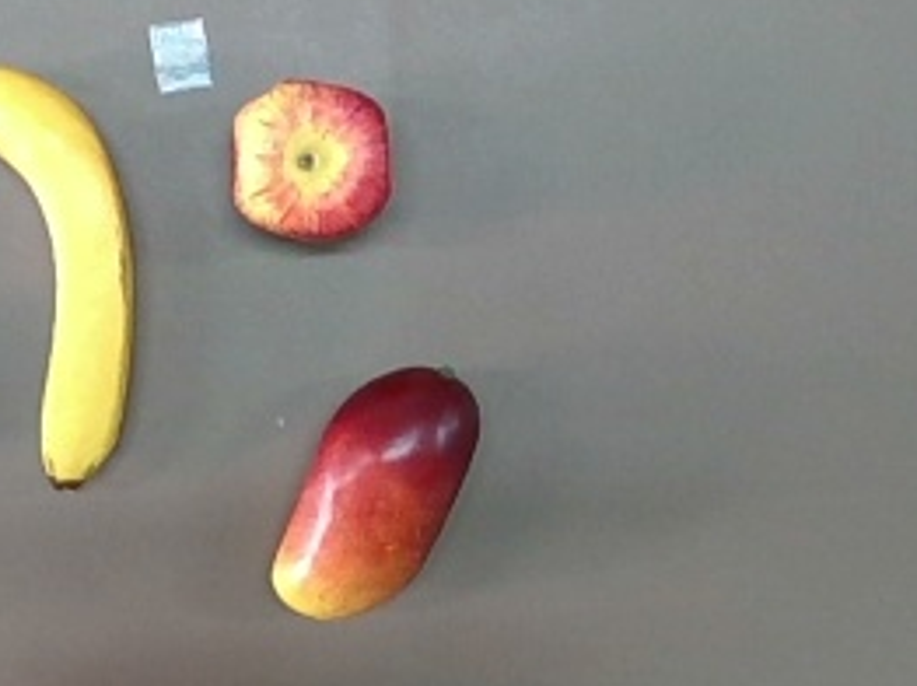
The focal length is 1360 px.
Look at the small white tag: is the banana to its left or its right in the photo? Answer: left
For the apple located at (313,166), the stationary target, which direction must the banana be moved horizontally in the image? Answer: right
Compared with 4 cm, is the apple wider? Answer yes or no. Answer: yes
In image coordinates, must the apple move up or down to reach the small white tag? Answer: up
